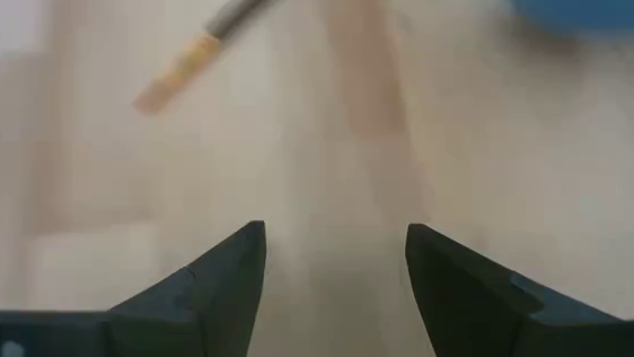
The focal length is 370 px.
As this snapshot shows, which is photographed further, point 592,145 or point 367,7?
point 367,7

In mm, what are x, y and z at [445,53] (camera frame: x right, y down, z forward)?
(50, -49, 145)

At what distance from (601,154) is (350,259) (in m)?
0.10

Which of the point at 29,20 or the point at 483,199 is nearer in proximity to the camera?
the point at 483,199

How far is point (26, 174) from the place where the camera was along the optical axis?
0.425 feet

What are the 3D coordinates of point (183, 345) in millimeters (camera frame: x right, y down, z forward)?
(-18, 22, 48)

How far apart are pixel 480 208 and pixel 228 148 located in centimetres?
9.0

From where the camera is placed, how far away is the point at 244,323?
82mm

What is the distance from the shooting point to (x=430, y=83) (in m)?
0.14

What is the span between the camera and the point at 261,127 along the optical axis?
0.14 meters

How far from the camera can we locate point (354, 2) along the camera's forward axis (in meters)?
0.15

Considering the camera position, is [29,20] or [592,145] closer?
[592,145]

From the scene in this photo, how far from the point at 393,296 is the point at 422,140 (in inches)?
2.18

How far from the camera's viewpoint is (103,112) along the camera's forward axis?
0.452 ft

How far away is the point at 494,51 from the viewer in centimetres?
14.5

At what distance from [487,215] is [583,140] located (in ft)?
0.15

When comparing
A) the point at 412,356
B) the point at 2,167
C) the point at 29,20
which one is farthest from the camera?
the point at 29,20

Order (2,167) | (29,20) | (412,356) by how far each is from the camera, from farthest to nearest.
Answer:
(29,20) → (2,167) → (412,356)

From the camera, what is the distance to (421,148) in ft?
0.43

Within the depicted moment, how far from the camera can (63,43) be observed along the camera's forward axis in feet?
0.49

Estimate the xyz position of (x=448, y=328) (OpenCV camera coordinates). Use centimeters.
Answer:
(3.0, 3.4, 8.3)

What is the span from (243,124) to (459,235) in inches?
3.35

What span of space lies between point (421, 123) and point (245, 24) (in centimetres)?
8.2
